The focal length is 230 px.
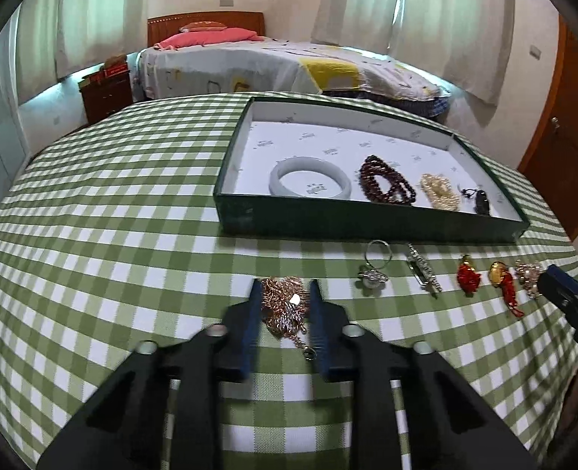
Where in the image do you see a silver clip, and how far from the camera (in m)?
(424, 271), 0.140 m

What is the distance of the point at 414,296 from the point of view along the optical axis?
134 mm

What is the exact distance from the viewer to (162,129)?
26.4 cm

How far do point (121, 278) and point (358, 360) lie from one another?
0.469ft

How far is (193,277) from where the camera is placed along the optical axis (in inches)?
5.12

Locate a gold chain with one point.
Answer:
(283, 301)

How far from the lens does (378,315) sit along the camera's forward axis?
125 mm

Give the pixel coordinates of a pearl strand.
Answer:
(440,191)

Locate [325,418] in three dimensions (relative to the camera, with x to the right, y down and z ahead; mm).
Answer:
(18, 88, 85)

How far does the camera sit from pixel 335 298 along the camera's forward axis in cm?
13.0

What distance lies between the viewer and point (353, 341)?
7.2 cm

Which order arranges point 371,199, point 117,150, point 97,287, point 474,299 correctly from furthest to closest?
point 117,150, point 371,199, point 474,299, point 97,287

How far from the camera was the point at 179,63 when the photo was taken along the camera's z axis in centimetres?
79.3

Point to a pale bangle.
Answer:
(309, 175)

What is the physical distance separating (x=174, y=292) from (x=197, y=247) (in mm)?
35

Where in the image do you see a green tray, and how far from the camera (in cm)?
[361,222], 14.6 cm

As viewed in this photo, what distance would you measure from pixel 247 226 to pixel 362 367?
11.1 cm

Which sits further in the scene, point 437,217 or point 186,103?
point 186,103

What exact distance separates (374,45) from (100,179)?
1.946m

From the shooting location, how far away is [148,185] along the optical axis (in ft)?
0.597

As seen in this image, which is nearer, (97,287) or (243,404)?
(243,404)

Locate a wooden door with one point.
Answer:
(557, 117)

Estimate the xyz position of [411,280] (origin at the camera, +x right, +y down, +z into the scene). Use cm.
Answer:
(8.4, 3.1, 14.2)
